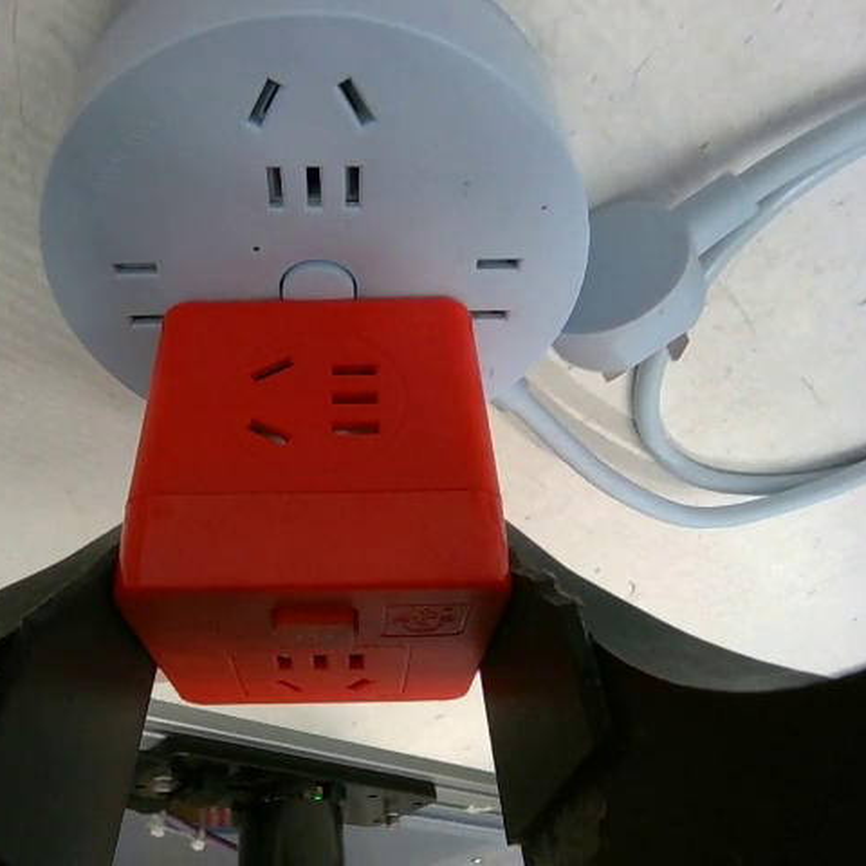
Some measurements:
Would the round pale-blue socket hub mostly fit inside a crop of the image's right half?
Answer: no
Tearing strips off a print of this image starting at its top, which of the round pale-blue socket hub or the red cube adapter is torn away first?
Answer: the round pale-blue socket hub
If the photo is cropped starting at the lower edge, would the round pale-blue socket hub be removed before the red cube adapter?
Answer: no
